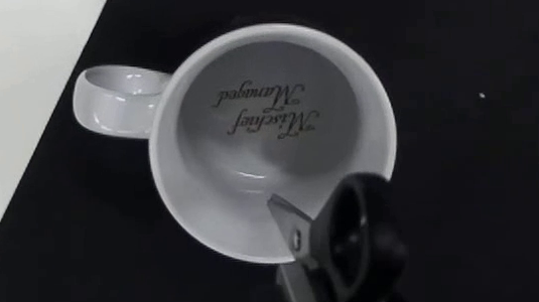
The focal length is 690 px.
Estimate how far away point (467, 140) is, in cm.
34.1
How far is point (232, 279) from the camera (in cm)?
37.5
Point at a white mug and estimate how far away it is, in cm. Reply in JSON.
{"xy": [268, 121], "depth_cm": 33.6}
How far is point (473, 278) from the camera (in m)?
0.365
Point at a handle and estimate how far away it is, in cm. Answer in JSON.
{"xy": [107, 109], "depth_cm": 26.4}
